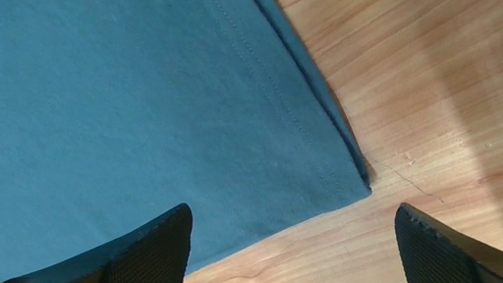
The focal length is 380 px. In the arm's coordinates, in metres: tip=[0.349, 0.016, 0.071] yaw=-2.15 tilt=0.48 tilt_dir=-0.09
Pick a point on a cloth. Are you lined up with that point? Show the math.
Cloth: pixel (154, 83)
Going straight down, the gripper lands at: (319, 161)
Offset right in the image ≈ -0.088 m
Offset up in the image ≈ 0.037 m
Image right, in the arm's axes = (cos(yaw), sin(yaw)) = (cos(-2.15), sin(-2.15)) = (-0.547, -0.837)
Image up, in the arm's axes = (-sin(yaw), cos(yaw)) = (0.837, -0.547)
Move = offset right × image right + offset up × image up = -0.088 × (-0.547, -0.837) + 0.037 × (0.837, -0.547) = (0.079, 0.053) m
New position = tip + move = (0.349, 0.016) + (0.079, 0.053) = (0.428, 0.069) m
Distance to move = √(0.079² + 0.053²) = 0.095 m
Lined up (within 0.02 m)? 0.095 ≥ 0.02, so no
